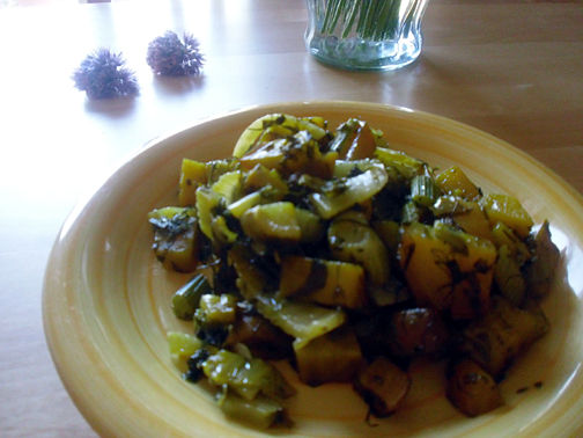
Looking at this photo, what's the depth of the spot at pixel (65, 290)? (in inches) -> 9.7 inches.
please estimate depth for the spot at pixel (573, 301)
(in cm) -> The camera is 26.0 centimeters from the spot at pixel (573, 301).
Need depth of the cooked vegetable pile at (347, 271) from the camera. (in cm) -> 23.8 centimeters, roughly.
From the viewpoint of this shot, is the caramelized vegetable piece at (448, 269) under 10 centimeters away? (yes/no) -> no
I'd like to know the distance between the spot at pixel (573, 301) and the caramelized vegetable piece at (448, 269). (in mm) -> Around 58 millimeters, point to point.
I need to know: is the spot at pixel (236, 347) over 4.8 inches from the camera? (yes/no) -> yes
